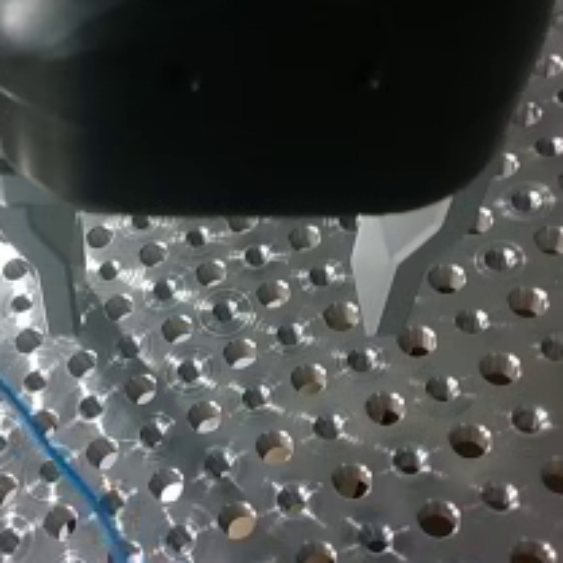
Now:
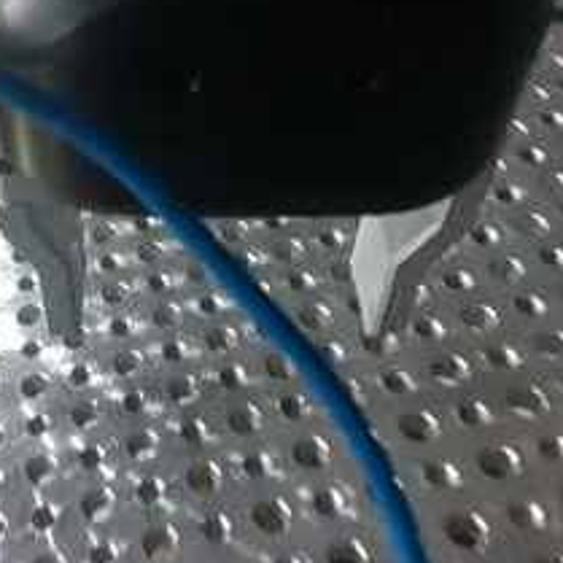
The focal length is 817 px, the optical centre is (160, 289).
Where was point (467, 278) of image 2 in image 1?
out of view
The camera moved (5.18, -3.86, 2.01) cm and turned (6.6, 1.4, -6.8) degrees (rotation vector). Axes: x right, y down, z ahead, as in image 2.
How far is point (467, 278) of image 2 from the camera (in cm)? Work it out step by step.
Same point in image 1: out of view, so can't triangulate
Depth by eye ≈ 23.8 cm
